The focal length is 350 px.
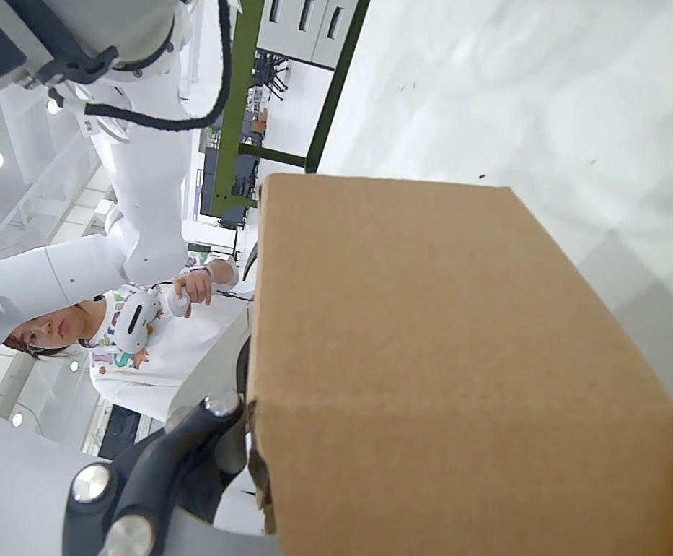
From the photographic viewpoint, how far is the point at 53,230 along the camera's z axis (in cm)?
435.0

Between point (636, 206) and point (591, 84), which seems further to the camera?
point (591, 84)

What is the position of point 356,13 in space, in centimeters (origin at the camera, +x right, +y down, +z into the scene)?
(5.1, -67.3, 89.7)

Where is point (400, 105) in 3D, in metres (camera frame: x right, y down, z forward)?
(0.053, -0.146, 0.304)

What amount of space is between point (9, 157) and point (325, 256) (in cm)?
569.2

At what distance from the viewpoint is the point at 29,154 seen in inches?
157.75

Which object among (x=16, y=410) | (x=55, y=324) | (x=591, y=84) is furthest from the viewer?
(x=16, y=410)

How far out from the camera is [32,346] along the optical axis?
27.79 inches

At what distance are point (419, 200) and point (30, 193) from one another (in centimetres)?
584.8

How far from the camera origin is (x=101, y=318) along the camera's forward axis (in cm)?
78.2

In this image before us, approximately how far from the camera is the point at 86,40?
118mm

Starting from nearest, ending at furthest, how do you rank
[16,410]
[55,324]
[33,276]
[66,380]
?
[33,276], [55,324], [16,410], [66,380]

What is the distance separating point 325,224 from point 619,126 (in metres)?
0.117

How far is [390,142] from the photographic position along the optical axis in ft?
1.040

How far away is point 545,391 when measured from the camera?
6.8 cm

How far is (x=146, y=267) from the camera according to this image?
1.427ft

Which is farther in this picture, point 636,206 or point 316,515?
point 636,206

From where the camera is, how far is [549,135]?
163mm

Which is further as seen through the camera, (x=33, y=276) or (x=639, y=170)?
(x=33, y=276)

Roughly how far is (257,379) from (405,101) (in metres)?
0.297

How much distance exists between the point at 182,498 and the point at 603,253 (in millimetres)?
154

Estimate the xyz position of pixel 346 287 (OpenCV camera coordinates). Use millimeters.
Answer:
(2, 2, 81)

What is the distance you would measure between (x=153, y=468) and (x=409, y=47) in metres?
0.346
